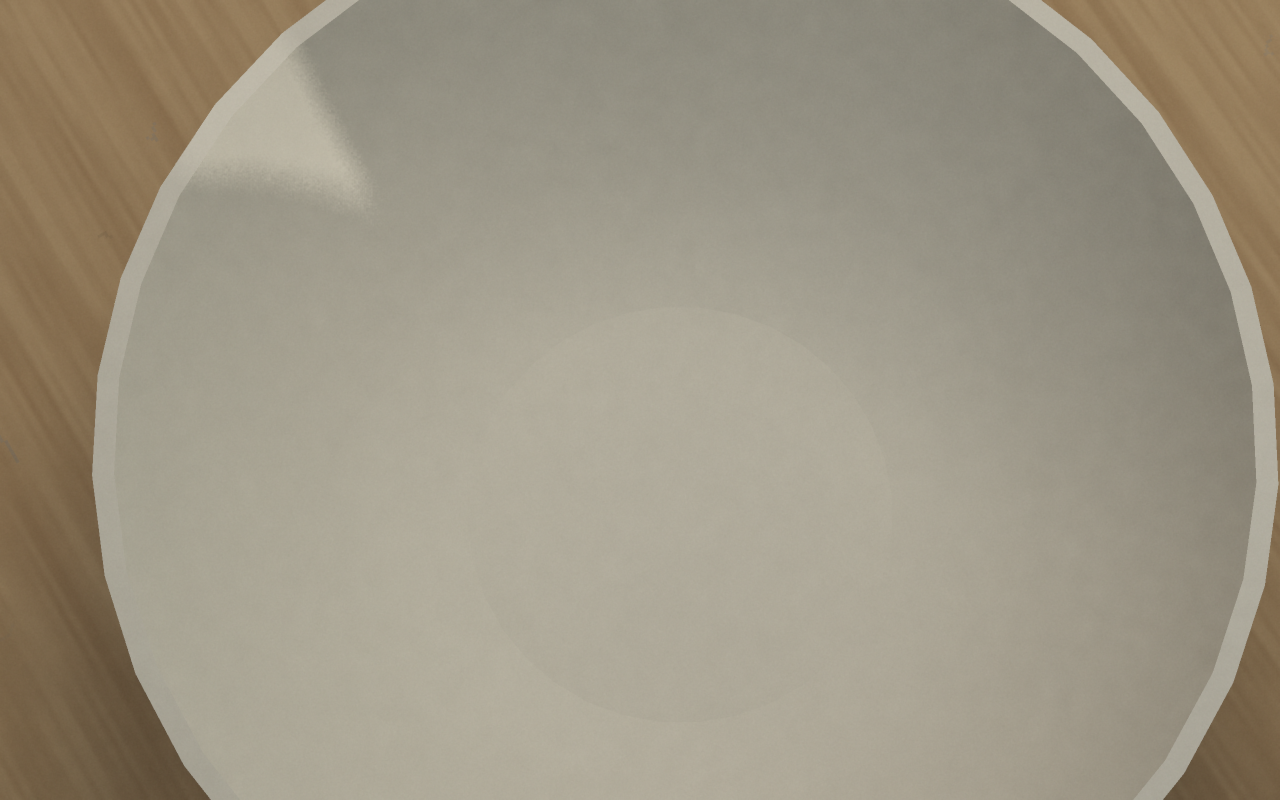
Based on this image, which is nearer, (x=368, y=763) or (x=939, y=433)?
(x=368, y=763)

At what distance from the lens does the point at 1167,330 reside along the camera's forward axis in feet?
1.388

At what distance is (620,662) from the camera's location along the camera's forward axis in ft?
1.467

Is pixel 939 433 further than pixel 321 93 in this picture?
Yes

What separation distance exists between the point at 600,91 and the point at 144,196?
0.078 metres

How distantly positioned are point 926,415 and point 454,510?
75mm

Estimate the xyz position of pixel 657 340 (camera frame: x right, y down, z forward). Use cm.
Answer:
(0.3, -0.9, 46.0)

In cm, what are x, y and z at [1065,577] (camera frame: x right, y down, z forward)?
(6.3, 2.6, 43.5)

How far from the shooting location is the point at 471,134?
0.447m

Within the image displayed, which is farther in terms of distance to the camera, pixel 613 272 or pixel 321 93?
pixel 613 272

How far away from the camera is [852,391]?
0.458 m

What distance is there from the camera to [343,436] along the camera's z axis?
447 mm

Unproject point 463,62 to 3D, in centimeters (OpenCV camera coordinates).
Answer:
(-2.6, -5.1, 43.8)

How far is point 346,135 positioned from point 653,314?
0.059 m

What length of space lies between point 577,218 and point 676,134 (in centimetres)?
2.1

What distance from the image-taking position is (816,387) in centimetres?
45.8

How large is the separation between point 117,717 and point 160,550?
0.163ft

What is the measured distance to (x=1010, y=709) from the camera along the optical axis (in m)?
0.431

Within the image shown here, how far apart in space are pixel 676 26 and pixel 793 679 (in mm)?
101

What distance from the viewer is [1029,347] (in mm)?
445

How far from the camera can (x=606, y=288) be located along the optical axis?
1.512 ft
